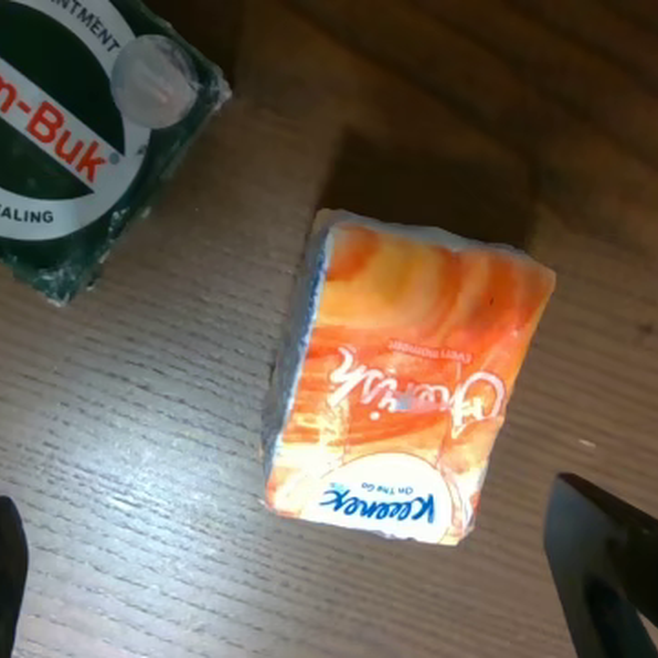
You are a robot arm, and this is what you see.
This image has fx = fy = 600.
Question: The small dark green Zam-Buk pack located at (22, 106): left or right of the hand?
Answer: Left

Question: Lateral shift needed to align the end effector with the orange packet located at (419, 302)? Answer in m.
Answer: 0.032 m to the right

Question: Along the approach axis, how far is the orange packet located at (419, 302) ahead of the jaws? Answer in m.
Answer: Approximately 0.046 m

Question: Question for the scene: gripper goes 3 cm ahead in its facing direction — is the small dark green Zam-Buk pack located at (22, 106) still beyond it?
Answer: Yes

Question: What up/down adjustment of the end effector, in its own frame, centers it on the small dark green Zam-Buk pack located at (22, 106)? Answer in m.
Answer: 0.062 m up

